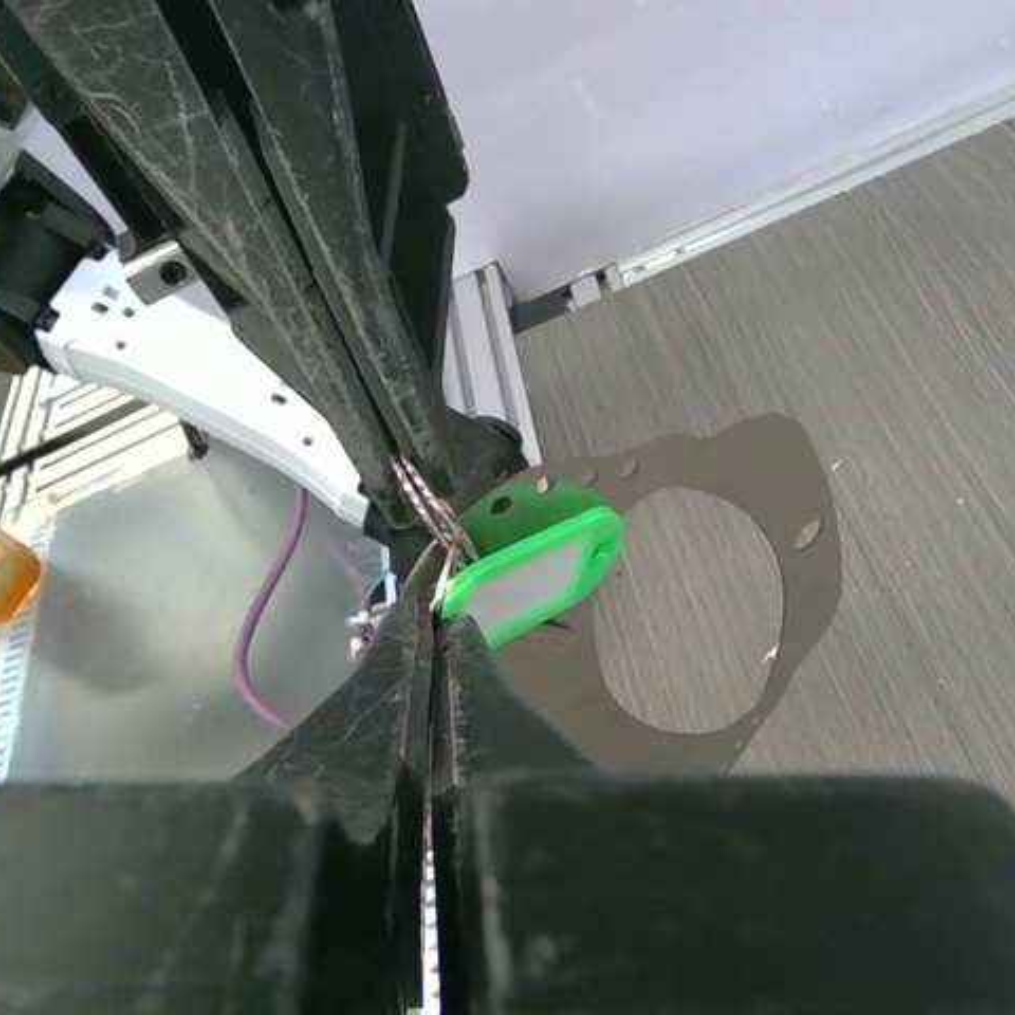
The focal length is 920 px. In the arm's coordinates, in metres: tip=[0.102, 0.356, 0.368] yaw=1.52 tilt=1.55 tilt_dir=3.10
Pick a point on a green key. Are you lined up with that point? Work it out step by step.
Green key: at (529, 567)
Spot straight below the gripper: (771, 1009)
Offset right in the image ≈ 0.015 m, ignoring height (the point only appears left of the landing spot because of the viewpoint)
Offset up in the image ≈ 0.011 m
Image right, in the arm's axes = (cos(yaw), sin(yaw)) = (cos(1.52), sin(1.52)) = (0.051, 0.999)
Image up, in the arm's axes = (-sin(yaw), cos(yaw)) = (-0.999, 0.051)
Move = offset right × image right + offset up × image up = 0.015 × (0.051, 0.999) + 0.011 × (-0.999, 0.051) = (-0.010, 0.016) m
Target = tip + move = (0.102, 0.356) + (-0.010, 0.016) = (0.092, 0.372) m
Length of the move = √((-0.010)² + 0.016²) = 0.019 m
Lined up (within 0.02 m)? 0.019 < 0.02, so yes
